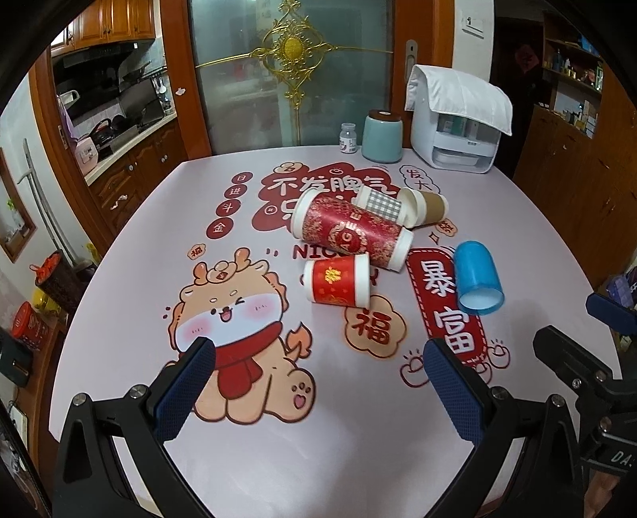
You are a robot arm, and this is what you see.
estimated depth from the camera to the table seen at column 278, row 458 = 20 centimetres
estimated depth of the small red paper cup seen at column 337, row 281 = 28 centimetres
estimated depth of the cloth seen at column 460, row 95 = 41 centimetres
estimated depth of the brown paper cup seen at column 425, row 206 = 38 centimetres
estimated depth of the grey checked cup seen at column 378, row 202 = 38 centimetres
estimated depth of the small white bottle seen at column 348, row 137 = 62 centimetres
